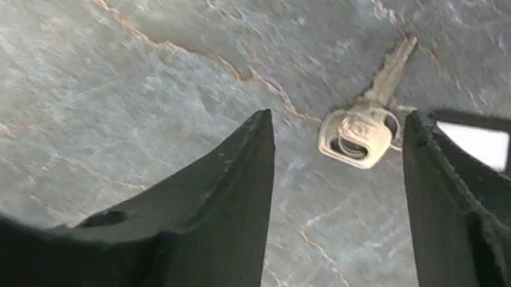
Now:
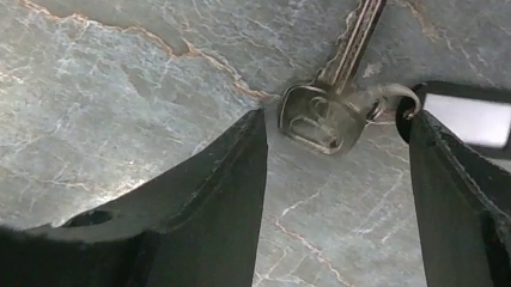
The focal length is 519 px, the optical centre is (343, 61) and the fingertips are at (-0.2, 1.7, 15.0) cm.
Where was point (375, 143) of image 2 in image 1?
[392, 165]
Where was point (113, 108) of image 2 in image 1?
[182, 120]
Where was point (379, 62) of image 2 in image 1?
[402, 96]
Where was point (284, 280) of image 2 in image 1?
out of view
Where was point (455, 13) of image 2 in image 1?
[464, 60]
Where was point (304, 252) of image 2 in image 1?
[321, 262]
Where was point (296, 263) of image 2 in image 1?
[312, 272]
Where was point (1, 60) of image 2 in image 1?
[101, 74]
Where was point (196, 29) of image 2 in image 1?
[261, 60]
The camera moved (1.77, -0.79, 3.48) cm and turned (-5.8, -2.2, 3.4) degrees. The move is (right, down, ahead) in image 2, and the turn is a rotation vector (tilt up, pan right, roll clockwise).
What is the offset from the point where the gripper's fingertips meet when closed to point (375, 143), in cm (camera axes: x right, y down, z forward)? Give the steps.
Match in image 1: (392, 165)
Lens distortion: small
Without the rotation = (392, 165) rotated by (5.8, 2.2, -3.4) degrees = (416, 108)
Parallax in x = 416 - 375 = 41 px
Pixels from centre = 416 - 343 = 73 px
Depth = (focal length * move right - pixels from centre * move ahead) / parallax = (519 * 1.77 - 73 * 3.48) / 41 = (918.63 - 254.04) / 41 = 664.59 / 41 = 16.2 cm
Right of the camera = (x - centre x) * depth / focal length = (375 - 343) * 16.2 / 519 = 1.0 cm
Down from the camera = (y - centre y) * depth / focal length = (143 - 61) * 16.2 / 519 = 2.6 cm
From the fingertips = (right, down, depth) - fingertips = (1.0, 2.6, 16.2) - (-0.2, 1.7, 15.0) = (1.2, 0.9, 1.2) cm
If I closed now, would that point be between the fingertips? maybe
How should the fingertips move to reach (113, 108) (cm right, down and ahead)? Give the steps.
Match in image 1: (182, 120)
Lens distortion: small
Without the rotation = (182, 120) rotated by (5.8, 2.2, -3.4) degrees = (207, 76)
Parallax in x = 207 - 113 = 94 px
Pixels from centre = 207 - 343 = -136 px
Depth = (focal length * move right - pixels from centre * move ahead) / parallax = (519 * 1.77 - (-136) * 3.48) / 94 = (918.63 - (-473.28)) / 94 = 1391.91 / 94 = 14.8 cm
Right of the camera = (x - centre x) * depth / focal length = (113 - 343) * 14.8 / 519 = -6.6 cm
Down from the camera = (y - centre y) * depth / focal length = (108 - 61) * 14.8 / 519 = 1.3 cm
From the fingertips = (right, down, depth) - fingertips = (-6.6, 1.3, 14.8) - (-0.2, 1.7, 15.0) = (-6.4, -0.4, -0.2) cm
If I closed now, would that point be between the fingertips? no
